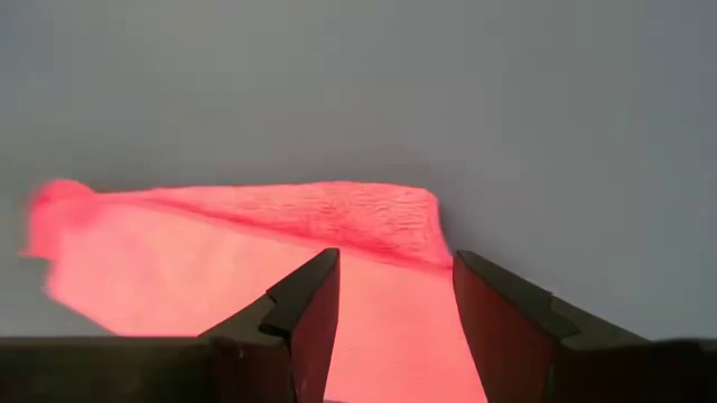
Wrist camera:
Which is further off, pixel (465,129) or pixel (282,105)?
[A] pixel (282,105)
[B] pixel (465,129)
[A]
Pixel (194,194) closer than 30 cm to the lens?
[A] Yes
[B] No
[A]
does pixel (538,198) sit further than 10 cm away from the lens
[A] No
[B] Yes
[B]
i need the depth for pixel (596,30)
[A] 16.9 cm
[B] 8.7 cm
[A]
How far does pixel (472,38) lie from the point of view of this shot?
[A] 41.4 cm
[B] 194.2 cm
[C] 89.6 cm
[D] 19.1 cm
[D]
the depth at pixel (347,138)?
[A] 20.8 cm
[B] 34.2 cm
[C] 12.7 cm
[A]
